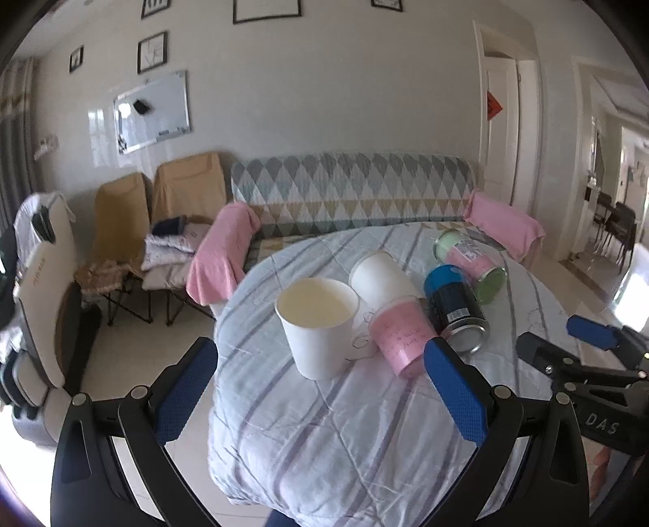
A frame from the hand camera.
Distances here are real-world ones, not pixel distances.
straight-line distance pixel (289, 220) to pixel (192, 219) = 0.61 m.
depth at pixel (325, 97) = 1.25 m.
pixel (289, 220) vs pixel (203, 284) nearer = Pixel (203, 284).
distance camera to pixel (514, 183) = 1.99 m.
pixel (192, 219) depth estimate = 1.38 m.
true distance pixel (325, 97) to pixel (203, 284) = 1.25 m.
